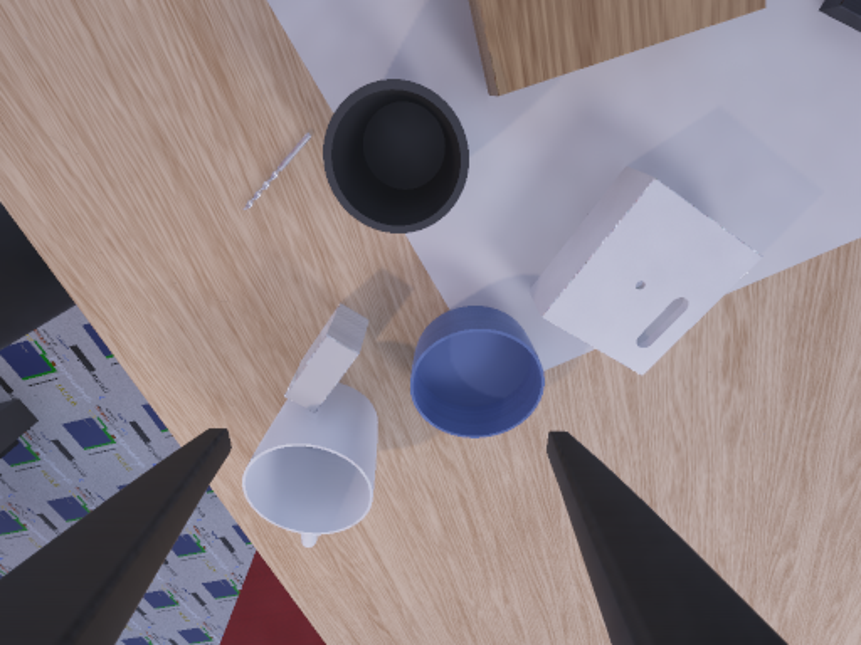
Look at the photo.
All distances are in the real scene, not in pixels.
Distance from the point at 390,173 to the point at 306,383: 130 mm
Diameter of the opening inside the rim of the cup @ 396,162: 54 mm
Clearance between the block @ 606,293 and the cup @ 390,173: 79 mm
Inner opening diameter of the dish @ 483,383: 79 mm
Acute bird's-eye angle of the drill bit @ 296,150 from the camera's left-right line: 43 deg
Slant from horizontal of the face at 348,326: 90 deg
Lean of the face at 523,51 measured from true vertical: 90 deg
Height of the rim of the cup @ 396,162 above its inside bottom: 53 mm
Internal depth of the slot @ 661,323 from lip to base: 6 mm
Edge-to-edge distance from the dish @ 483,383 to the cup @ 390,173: 71 mm
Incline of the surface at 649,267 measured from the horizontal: 0 deg
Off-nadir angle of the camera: 28 deg
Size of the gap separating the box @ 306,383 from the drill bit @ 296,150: 76 mm
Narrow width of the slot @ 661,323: 10 mm
